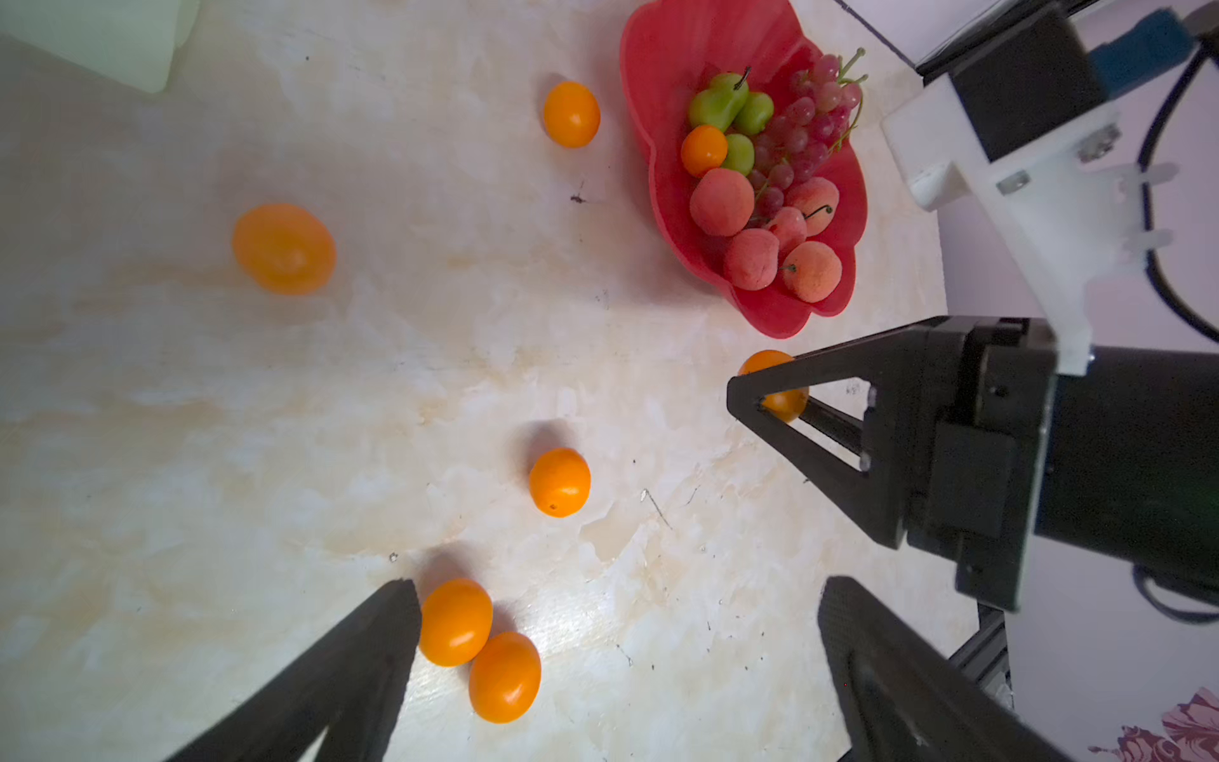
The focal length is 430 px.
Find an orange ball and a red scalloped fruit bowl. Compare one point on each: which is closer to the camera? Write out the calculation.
Orange ball: pixel (505, 673), depth ≈ 19.1 cm
Red scalloped fruit bowl: pixel (687, 40), depth ≈ 30.3 cm
Compare the depths: 19.1 < 30.3
Closer to the camera: orange ball
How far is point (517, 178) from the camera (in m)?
0.244
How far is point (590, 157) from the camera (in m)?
0.273
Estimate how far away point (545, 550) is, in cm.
23.5
